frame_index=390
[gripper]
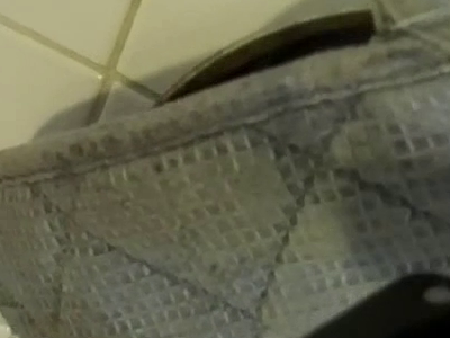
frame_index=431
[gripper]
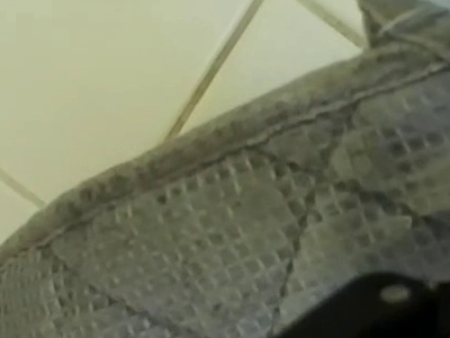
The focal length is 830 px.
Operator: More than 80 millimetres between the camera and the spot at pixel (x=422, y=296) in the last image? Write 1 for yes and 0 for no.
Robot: 1
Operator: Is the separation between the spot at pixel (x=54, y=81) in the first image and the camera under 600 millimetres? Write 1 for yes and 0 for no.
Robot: 1
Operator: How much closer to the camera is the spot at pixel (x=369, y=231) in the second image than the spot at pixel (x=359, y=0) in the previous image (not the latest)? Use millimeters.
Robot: 61
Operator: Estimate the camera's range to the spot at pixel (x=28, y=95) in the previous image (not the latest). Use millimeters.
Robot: 287
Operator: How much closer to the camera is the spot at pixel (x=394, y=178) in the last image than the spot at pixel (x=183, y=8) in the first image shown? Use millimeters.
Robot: 82
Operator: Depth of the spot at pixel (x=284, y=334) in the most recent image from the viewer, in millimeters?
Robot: 114
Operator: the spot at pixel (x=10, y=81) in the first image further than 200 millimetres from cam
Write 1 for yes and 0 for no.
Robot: 1
